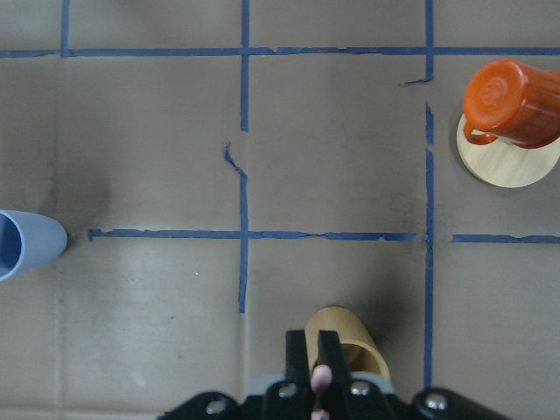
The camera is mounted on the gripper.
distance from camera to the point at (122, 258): 0.534 metres.
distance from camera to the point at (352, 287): 0.521 metres.
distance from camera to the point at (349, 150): 0.521 metres.
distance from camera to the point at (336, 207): 0.522 metres.
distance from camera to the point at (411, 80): 0.518 metres.
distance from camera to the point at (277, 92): 0.525 metres.
